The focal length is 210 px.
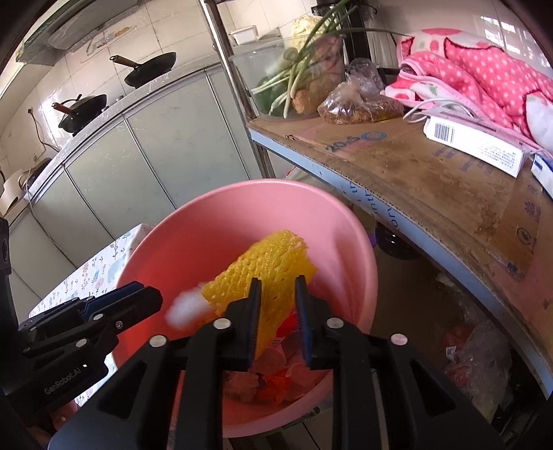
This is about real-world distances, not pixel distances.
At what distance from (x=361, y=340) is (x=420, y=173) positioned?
150 mm

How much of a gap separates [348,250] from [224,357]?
116 millimetres

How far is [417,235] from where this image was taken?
0.139 meters

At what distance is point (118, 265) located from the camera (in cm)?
24.4

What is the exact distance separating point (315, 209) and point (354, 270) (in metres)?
0.067

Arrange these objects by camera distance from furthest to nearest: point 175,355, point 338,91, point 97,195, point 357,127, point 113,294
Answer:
point 97,195, point 338,91, point 357,127, point 113,294, point 175,355

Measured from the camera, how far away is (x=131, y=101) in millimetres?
597

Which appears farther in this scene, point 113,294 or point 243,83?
point 243,83

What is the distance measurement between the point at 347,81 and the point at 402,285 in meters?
0.459

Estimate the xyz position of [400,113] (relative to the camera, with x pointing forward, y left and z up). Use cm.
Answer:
(24.3, -18.1, 17.0)

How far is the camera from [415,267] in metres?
0.465

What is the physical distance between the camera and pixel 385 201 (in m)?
0.157

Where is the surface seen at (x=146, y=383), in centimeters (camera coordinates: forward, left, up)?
(4.2, 3.9, -4.6)

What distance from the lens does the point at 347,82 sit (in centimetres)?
27.1

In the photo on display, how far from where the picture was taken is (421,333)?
330 millimetres

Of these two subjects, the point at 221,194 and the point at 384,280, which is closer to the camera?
the point at 221,194

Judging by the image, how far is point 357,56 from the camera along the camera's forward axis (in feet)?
0.961

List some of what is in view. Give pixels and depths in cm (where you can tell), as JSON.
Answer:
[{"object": "white box", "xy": [473, 145]}, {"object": "white foam", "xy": [188, 308]}, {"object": "yellow foam net", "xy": [266, 263]}, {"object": "pink basin", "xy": [166, 242], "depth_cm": 21.1}]
